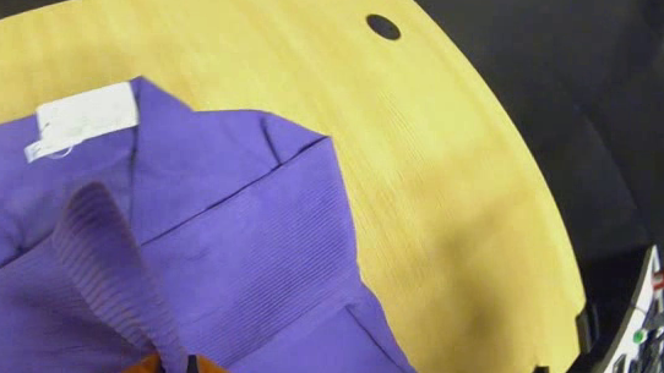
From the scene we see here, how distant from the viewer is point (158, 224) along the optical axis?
28.9 centimetres

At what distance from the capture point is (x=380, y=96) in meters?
0.47

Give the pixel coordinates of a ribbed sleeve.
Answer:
(113, 267)

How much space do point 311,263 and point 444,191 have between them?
20.8 cm

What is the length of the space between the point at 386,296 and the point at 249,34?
1.159ft

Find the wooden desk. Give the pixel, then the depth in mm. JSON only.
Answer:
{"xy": [474, 163], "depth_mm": 499}

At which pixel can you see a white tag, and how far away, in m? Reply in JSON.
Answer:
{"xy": [86, 118], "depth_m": 0.294}

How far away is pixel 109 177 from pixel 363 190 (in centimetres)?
24.3

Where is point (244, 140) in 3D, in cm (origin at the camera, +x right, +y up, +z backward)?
(-8.0, 4.9, -35.5)

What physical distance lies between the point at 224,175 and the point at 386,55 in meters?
0.31

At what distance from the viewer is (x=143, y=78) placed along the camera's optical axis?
13.24 inches

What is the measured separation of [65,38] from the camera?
31.7 cm

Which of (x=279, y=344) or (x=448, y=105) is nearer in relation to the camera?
(x=279, y=344)

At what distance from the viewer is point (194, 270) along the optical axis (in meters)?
0.28

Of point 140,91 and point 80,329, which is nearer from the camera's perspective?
point 80,329

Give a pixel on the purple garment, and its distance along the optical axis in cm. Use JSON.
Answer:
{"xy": [241, 247], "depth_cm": 30.8}

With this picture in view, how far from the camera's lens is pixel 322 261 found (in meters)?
0.33

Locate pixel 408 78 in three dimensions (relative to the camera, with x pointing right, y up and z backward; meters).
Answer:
(0.112, 0.160, -0.507)

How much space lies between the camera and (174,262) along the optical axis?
280 millimetres

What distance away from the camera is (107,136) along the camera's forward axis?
297 mm

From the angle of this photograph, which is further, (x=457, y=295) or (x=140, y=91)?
(x=457, y=295)
